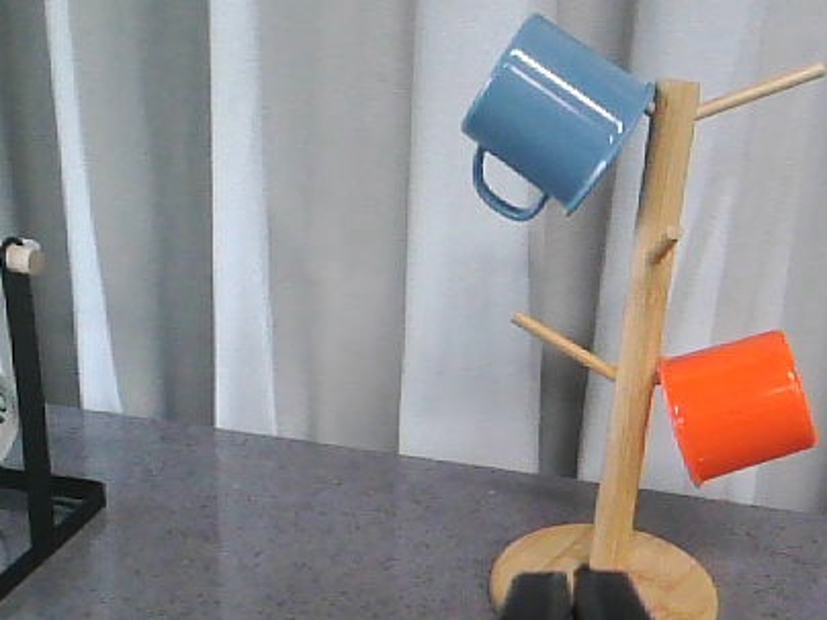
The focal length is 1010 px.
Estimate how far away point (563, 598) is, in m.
0.104
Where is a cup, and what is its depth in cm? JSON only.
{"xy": [557, 109], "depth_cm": 46.2}
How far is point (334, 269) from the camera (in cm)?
71.0
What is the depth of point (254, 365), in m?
0.714
